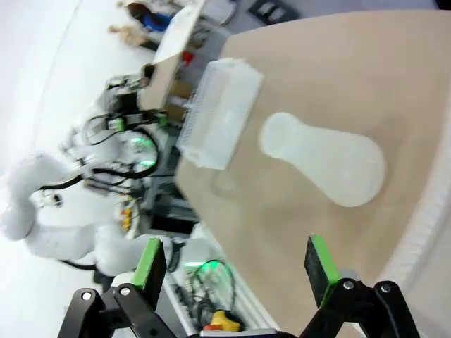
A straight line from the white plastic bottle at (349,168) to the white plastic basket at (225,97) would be 37.7 centimeters long.
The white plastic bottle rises 17.2 centimeters from the table.
